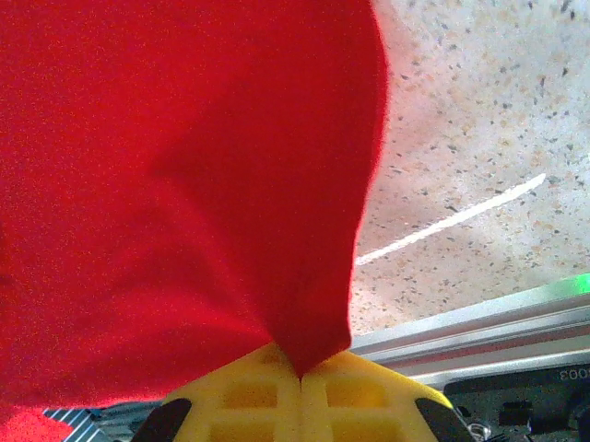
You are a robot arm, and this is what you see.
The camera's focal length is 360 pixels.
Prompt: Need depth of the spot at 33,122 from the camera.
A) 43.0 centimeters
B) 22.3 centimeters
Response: B

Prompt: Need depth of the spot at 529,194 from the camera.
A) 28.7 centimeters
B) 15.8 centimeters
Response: B

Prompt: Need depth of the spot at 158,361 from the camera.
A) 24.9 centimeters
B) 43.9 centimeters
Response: A

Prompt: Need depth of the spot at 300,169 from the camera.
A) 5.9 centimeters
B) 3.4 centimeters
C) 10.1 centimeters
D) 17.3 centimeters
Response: D

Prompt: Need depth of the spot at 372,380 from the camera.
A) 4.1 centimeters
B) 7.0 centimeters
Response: B

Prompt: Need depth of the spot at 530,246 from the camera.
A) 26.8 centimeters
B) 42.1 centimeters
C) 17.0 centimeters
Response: C

